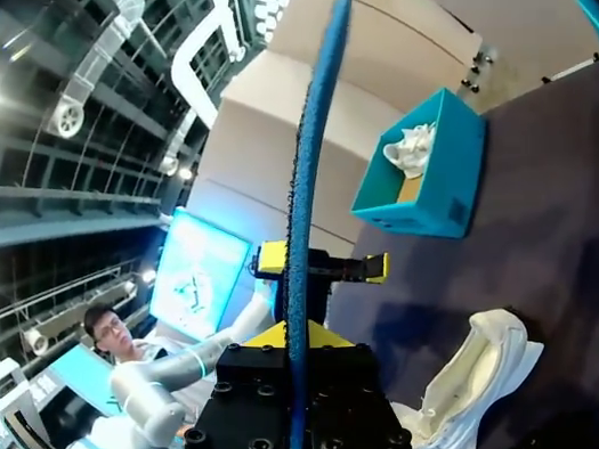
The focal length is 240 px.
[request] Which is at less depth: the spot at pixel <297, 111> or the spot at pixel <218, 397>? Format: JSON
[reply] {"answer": "spot at pixel <218, 397>"}
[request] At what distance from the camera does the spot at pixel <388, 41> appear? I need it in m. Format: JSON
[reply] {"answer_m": 1.55}
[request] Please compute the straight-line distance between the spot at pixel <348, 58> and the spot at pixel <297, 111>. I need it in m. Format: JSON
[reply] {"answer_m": 0.78}
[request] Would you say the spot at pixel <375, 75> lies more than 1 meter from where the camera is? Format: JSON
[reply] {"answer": true}
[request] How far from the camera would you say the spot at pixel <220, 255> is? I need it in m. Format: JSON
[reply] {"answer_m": 1.71}
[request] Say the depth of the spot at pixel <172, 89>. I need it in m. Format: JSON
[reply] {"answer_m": 4.64}
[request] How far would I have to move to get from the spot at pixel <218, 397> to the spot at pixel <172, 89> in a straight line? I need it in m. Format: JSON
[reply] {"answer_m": 6.49}
